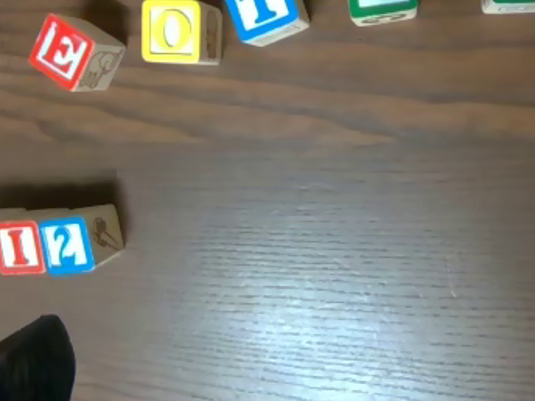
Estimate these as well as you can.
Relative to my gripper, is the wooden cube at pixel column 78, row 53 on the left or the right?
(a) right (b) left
b

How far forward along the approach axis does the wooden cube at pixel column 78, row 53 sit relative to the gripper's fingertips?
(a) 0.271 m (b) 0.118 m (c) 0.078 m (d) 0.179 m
d

